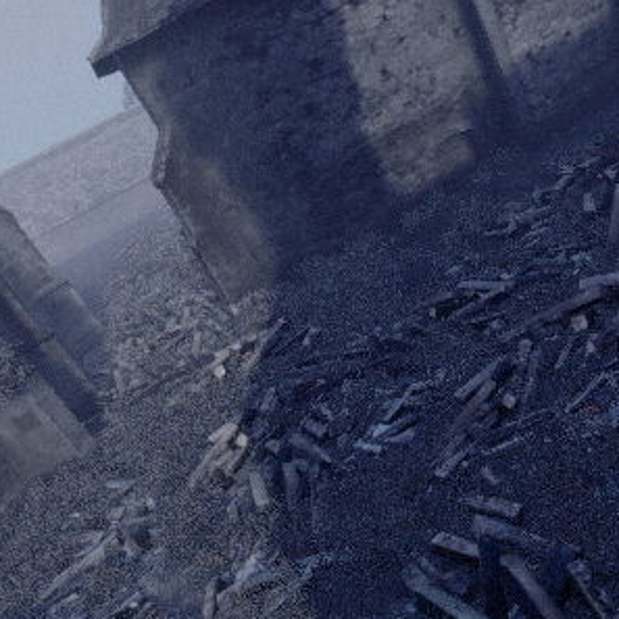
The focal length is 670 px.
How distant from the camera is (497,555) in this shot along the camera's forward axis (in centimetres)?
568

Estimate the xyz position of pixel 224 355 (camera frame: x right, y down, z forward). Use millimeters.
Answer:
(-1684, 994, 14522)

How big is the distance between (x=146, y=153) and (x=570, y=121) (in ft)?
181

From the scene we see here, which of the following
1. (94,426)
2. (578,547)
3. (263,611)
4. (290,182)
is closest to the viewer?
(578,547)

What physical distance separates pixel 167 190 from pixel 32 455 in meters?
7.84

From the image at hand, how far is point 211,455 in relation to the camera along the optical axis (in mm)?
11191

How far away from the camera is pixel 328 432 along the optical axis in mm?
9933

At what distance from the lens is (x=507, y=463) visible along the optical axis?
6.91 m

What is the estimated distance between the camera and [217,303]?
2074cm

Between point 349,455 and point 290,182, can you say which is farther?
point 290,182

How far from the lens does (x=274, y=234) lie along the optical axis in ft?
63.9

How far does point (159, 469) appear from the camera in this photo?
39.0 ft

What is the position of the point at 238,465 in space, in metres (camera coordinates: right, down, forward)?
(-1.04, 2.47, 10.68)

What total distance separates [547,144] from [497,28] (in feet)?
11.4

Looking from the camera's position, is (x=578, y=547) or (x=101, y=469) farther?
(x=101, y=469)

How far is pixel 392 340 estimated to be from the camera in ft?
36.5

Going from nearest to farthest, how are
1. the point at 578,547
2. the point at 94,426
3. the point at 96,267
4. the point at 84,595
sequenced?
the point at 578,547 < the point at 84,595 < the point at 94,426 < the point at 96,267

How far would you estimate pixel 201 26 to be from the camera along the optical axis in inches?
679

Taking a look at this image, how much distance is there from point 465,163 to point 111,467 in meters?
12.7

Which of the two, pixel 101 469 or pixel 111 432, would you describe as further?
pixel 111 432

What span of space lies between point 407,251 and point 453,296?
4331mm

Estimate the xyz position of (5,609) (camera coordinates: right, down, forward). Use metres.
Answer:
(-4.46, 4.54, 10.75)

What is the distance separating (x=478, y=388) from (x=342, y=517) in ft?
8.21
